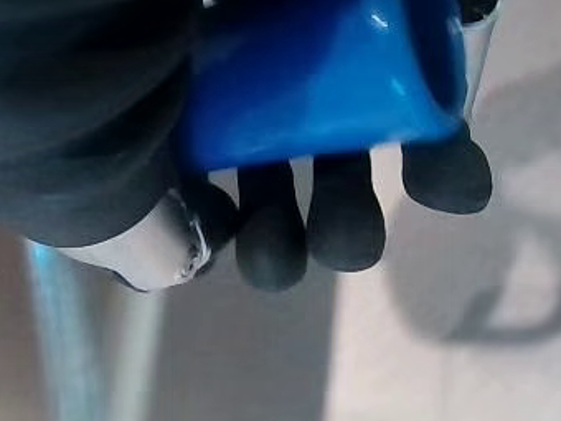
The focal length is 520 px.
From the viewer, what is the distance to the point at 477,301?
500mm

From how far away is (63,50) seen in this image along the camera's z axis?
53 millimetres

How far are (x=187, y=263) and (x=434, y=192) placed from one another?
2.26 inches

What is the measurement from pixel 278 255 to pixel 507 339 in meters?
0.44

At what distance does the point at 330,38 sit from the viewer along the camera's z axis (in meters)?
0.08

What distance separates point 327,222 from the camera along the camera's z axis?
0.12 m

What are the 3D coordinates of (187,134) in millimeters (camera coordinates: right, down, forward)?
(-18, -14, 100)

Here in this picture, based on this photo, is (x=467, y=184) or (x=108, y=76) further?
(x=467, y=184)

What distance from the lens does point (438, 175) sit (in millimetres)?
117

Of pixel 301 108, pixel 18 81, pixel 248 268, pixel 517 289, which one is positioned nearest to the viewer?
pixel 18 81

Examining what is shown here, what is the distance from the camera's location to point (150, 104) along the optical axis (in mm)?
70

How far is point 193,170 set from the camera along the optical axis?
0.352ft

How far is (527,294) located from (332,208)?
17.02 inches

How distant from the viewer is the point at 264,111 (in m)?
0.09

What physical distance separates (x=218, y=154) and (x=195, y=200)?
0.01 m

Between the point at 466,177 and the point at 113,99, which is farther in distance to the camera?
the point at 466,177

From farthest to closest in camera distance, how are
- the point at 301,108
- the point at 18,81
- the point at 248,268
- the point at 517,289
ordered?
the point at 517,289
the point at 248,268
the point at 301,108
the point at 18,81

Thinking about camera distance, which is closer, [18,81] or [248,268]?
[18,81]

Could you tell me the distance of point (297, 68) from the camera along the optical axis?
3.27 inches

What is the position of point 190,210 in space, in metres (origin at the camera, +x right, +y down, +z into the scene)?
(-0.018, 0.000, 0.106)

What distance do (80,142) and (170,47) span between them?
16 millimetres

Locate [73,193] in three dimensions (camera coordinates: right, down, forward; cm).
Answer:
(-2.8, -0.2, 6.9)

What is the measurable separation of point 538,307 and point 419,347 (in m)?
0.12
